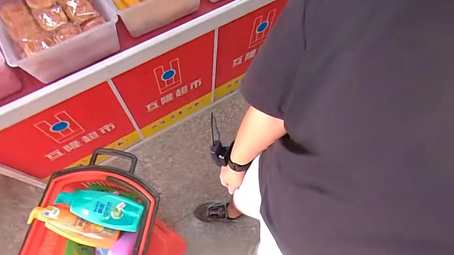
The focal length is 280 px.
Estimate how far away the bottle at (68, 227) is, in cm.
85.2
